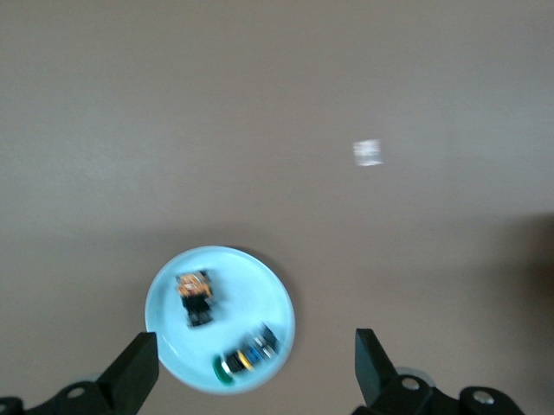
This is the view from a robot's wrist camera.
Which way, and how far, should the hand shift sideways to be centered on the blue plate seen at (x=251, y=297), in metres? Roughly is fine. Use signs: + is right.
-0.03
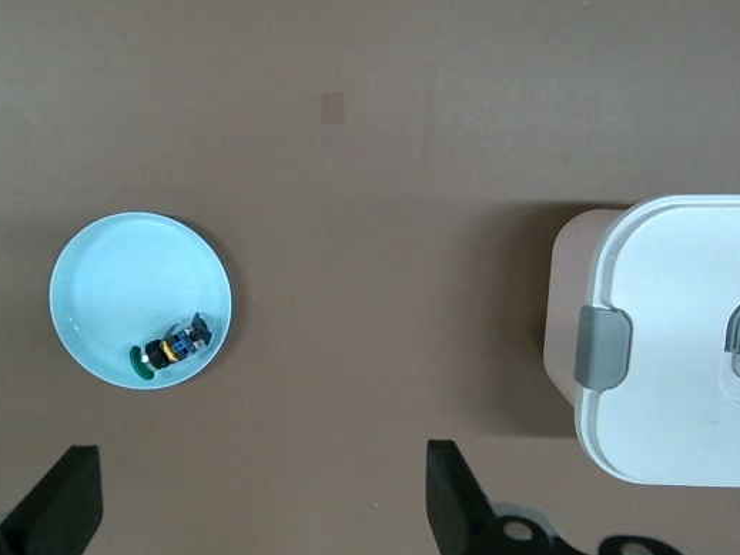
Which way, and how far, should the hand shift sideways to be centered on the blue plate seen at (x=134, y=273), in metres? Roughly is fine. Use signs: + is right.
-0.16
